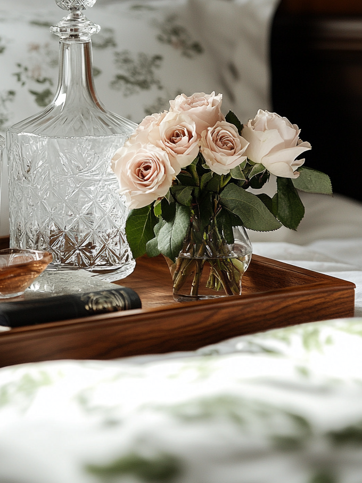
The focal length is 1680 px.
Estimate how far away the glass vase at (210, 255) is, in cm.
150.3
